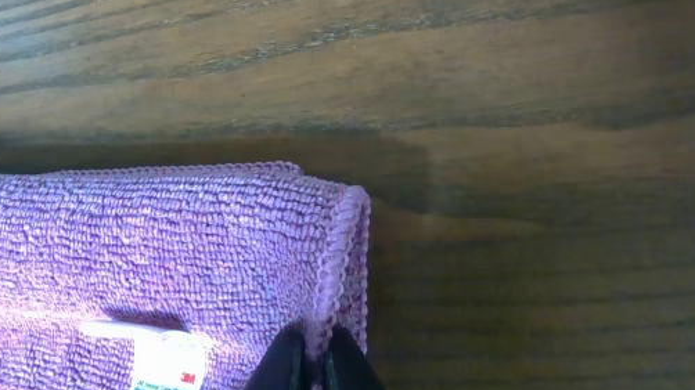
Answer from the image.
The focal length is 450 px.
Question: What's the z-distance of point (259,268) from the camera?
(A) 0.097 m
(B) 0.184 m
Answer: A

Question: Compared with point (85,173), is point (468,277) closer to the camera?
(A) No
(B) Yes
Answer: B

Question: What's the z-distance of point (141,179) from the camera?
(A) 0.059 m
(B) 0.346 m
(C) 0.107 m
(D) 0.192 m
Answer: C

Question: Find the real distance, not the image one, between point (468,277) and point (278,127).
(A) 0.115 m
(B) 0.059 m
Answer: B

